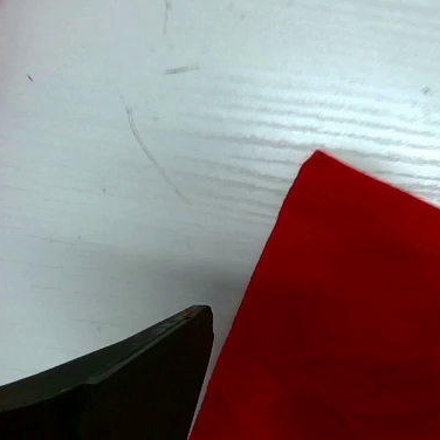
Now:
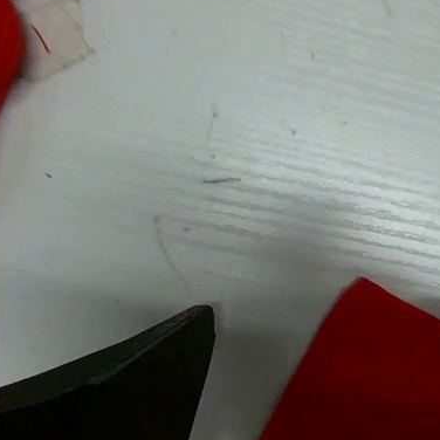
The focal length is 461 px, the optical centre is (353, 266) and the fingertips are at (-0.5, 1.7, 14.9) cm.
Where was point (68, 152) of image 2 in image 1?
[44, 55]
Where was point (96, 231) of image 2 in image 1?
[77, 127]
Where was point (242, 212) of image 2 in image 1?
[204, 99]
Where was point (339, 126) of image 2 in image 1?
[288, 8]
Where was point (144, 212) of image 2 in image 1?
[116, 105]
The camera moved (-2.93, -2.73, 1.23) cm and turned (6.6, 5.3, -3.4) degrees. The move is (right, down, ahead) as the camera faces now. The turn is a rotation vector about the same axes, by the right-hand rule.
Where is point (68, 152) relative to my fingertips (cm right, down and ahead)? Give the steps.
In image 1: (44, 55)
Lens distortion: small
Without the rotation = (44, 55) rotated by (-6.6, -5.3, 3.4) degrees = (7, 85)
Disparity in y = 85 - 152 = -67 px
Pixels from centre = 85 - 266 = -181 px
Depth = (focal length * move down - pixels from centre * move ahead) / disparity = (461 * (-2.73) - (-181) * 1.23) / (-67) = (-1258.53 - (-222.63)) / (-67) = -1035.9 / (-67) = 15.5 cm
Right of the camera = (x - centre x) * depth / focal length = (68 - 353) * 15.5 / 461 = -9.6 cm
Down from the camera = (y - centre y) * depth / focal length = (152 - 266) * 15.5 / 461 = -3.8 cm
Offset = (right, down, depth) - fingertips = (-9.6, -3.8, 15.5) - (-0.5, 1.7, 14.9) = (-9.1, -5.5, 0.6) cm
Between the fingers? no
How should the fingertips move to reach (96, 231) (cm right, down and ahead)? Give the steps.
In image 1: (77, 127)
Lens distortion: small
Without the rotation = (77, 127) rotated by (-6.6, -5.3, 3.4) degrees = (33, 159)
Disparity in y = 159 - 231 = -72 px
Pixels from centre = 159 - 266 = -107 px
Depth = (focal length * move down - pixels from centre * move ahead) / disparity = (461 * (-2.73) - (-107) * 1.23) / (-72) = (-1258.53 - (-131.61)) / (-72) = -1126.92 / (-72) = 15.7 cm
Right of the camera = (x - centre x) * depth / focal length = (96 - 353) * 15.7 / 461 = -8.8 cm
Down from the camera = (y - centre y) * depth / focal length = (231 - 266) * 15.7 / 461 = -1.2 cm
Offset = (right, down, depth) - fingertips = (-8.8, -1.2, 15.7) - (-0.5, 1.7, 14.9) = (-8.3, -2.9, 0.8) cm
Between the fingers? no
